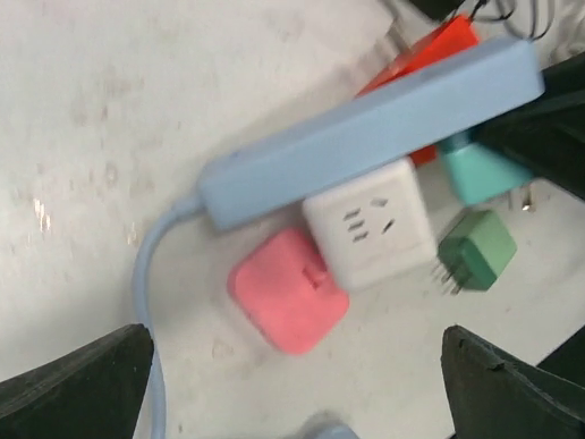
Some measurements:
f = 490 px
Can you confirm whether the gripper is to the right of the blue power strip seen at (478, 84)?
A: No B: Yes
A
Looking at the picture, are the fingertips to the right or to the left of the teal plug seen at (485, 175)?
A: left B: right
A
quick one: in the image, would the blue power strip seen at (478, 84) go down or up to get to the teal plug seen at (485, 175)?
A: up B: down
B
